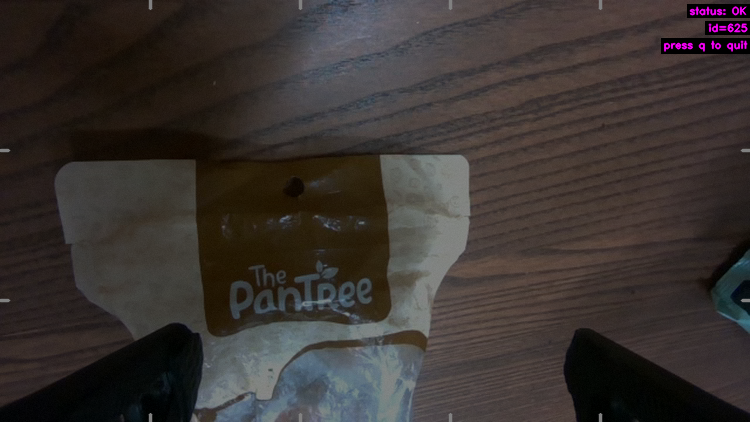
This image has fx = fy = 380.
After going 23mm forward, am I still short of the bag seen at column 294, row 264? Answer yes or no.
Yes.
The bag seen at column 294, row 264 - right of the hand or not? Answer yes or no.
No.
